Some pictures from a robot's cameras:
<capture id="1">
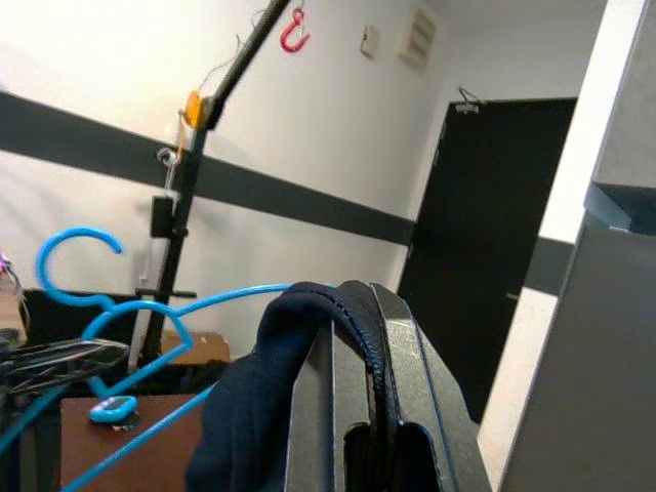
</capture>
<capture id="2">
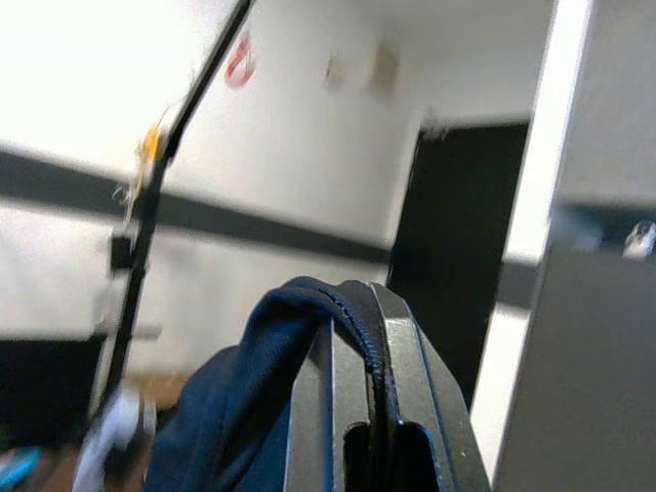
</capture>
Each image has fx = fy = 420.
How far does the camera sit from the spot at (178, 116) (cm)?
112.2 centimeters
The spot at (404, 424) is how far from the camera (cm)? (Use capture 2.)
6.6 centimeters
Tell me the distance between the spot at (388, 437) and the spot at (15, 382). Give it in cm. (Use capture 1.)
29.1 centimeters
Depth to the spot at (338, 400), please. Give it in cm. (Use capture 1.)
6.7 centimeters
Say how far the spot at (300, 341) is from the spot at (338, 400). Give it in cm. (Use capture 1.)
3.2 centimeters
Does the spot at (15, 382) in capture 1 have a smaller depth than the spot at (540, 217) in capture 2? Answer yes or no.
yes
